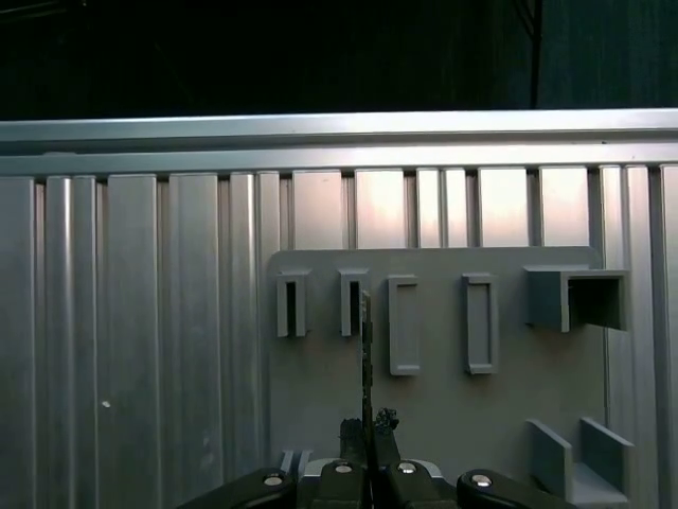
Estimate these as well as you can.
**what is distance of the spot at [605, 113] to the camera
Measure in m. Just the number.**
0.269

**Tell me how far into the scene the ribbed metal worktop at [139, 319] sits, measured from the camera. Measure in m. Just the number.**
0.265

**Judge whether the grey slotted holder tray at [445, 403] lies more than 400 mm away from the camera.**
no

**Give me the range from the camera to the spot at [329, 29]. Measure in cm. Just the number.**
110.7

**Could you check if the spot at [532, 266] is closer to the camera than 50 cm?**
yes

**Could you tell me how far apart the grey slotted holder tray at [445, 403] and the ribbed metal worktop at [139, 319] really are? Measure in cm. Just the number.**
19.9

